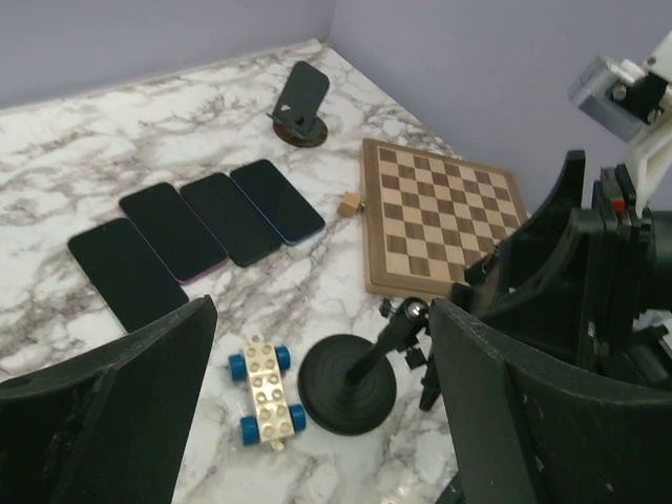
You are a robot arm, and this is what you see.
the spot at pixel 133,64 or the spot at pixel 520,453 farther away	The spot at pixel 133,64
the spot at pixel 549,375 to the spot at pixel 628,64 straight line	7.1 in
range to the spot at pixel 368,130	29.3 in
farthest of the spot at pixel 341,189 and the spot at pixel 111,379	The spot at pixel 341,189
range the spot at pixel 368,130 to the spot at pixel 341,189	6.7 in
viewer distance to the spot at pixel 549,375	3.1 in
